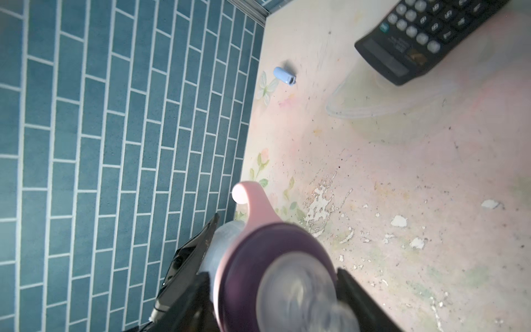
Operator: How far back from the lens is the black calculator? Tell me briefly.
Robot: The black calculator appears at a camera distance of 27.8 cm.
